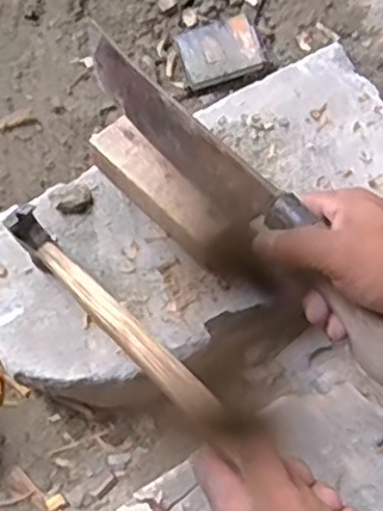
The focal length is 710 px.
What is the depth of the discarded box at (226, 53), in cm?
79.9
